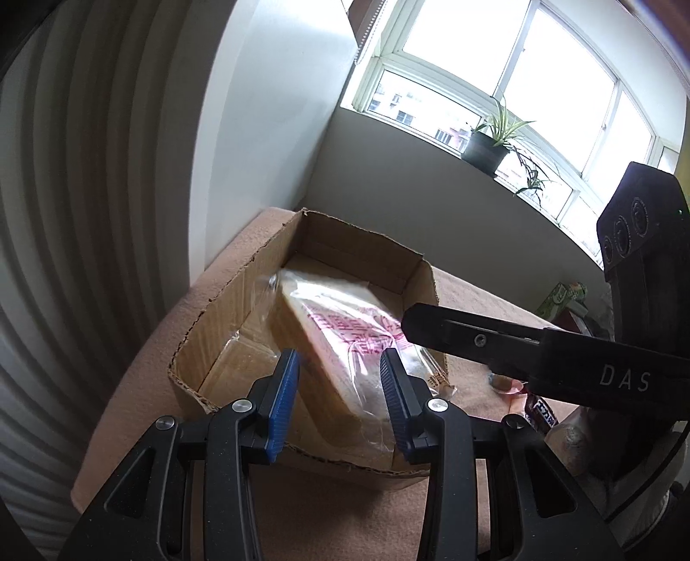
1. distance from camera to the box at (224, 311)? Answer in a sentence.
The estimated depth of the box at (224, 311) from the camera is 17.5cm.
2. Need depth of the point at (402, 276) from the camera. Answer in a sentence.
The picture puts the point at (402, 276) at a depth of 32.7cm.
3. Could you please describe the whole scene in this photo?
A black gripper reaches toward an open cardboard box holding a clear plastic package that looks like sliced bread. The box rests on a pinkish-beige surface near a wide, bright window with a potted plant on the sill. Another black device marked "DAS" is visible on the right, with some small items behind it.
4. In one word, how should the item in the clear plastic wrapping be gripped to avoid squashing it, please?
Gently
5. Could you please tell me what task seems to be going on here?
Moving packaged food with grippers
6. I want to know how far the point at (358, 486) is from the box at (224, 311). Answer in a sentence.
The distance from the point at (358, 486) to the box at (224, 311) is 15.6cm.
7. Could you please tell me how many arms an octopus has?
Eight arms
